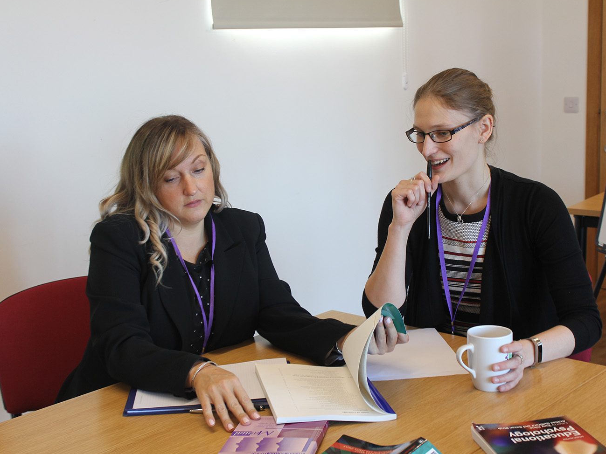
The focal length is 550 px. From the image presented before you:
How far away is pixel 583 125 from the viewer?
4.02 m

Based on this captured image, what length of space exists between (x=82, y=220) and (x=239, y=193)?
757mm

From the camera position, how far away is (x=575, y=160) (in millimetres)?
4104

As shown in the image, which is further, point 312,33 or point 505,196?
point 312,33

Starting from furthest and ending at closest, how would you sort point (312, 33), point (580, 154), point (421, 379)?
point (580, 154) → point (312, 33) → point (421, 379)

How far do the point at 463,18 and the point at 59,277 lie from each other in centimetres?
292

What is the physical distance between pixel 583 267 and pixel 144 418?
1.11m

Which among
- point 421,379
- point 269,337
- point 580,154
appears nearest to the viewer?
point 421,379

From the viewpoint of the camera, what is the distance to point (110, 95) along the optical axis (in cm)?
232

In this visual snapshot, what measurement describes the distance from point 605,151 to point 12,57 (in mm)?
3783

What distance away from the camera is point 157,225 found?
1516mm

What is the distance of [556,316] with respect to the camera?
154 centimetres

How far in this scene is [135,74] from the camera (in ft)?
7.80

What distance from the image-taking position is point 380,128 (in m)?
3.24

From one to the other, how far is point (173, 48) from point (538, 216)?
1.75 m

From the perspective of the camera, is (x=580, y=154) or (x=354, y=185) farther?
(x=580, y=154)

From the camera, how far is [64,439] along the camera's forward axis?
1.02m

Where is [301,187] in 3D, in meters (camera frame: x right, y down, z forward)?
(-0.01, -0.21, 2.97)

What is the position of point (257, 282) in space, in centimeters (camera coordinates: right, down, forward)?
(-13, 16, 163)

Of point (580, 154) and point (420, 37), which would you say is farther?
point (580, 154)

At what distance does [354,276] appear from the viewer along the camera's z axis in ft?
10.7

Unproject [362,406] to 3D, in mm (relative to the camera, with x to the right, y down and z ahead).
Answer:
(112, 336, 1028)

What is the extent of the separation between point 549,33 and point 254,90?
8.74 ft
